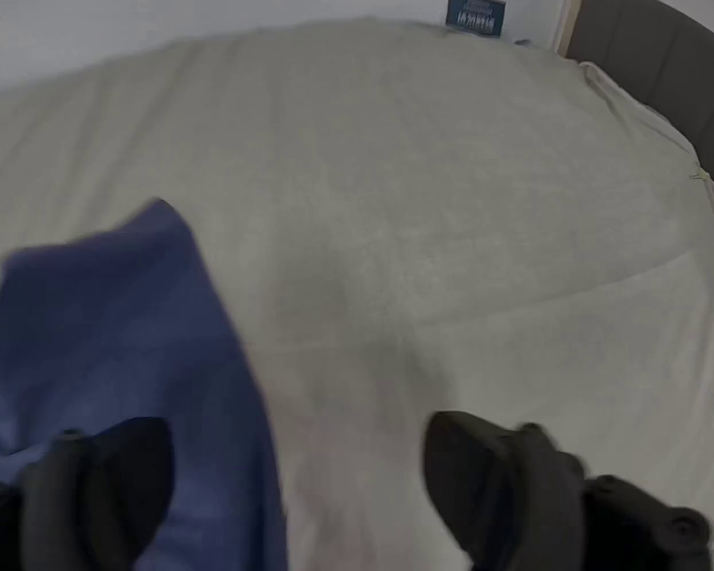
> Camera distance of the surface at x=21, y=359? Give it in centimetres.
The depth is 11.9 centimetres.
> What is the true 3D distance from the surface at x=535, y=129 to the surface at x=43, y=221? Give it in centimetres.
approx 51.6 centimetres
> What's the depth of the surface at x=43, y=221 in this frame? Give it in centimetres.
Maybe 18.2 centimetres.
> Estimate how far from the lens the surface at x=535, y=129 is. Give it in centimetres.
32.7 centimetres or so.
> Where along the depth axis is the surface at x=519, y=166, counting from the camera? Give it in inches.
Close to 10.8 inches.
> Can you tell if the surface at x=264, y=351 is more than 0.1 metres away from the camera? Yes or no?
yes
